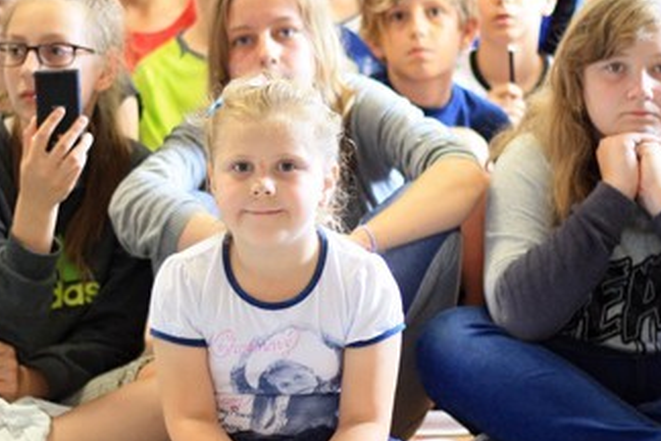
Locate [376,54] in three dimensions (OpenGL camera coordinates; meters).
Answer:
(0.09, 0.32, -3.16)

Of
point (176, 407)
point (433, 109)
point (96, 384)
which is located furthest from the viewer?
point (433, 109)

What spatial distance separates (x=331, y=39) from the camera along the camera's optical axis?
259 centimetres

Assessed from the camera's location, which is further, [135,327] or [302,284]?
[135,327]

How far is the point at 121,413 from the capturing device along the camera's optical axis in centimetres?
236

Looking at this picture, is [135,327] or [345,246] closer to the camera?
[345,246]

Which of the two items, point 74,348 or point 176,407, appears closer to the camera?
point 176,407

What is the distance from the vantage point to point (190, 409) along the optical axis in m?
2.05

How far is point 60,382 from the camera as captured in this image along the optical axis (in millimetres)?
2410

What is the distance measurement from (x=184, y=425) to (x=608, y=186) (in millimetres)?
658

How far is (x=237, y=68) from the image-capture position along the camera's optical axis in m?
2.54

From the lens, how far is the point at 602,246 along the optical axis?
2.22 metres

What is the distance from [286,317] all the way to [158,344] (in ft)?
0.54

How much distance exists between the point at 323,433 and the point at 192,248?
0.94 ft

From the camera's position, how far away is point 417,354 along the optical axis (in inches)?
93.8

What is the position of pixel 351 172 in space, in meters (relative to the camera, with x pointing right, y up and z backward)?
(0.03, 0.08, -2.63)

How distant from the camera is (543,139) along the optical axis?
242 centimetres

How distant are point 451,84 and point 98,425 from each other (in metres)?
1.05

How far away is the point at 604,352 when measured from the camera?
2346 millimetres

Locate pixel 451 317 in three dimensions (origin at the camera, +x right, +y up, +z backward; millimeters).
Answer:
(173, -138, -2380)

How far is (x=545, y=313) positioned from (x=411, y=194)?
0.29 m

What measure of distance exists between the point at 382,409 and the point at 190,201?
1.71 feet

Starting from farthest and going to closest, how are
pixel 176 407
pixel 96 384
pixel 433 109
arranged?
pixel 433 109
pixel 96 384
pixel 176 407
